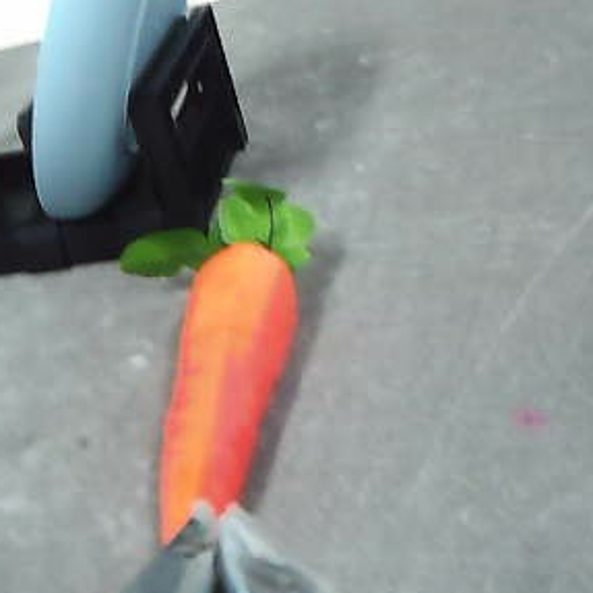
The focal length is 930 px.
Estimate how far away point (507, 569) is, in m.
0.25
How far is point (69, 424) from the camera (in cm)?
36.1
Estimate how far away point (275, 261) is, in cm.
35.0
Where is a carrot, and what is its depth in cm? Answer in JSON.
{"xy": [240, 319], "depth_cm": 32.9}
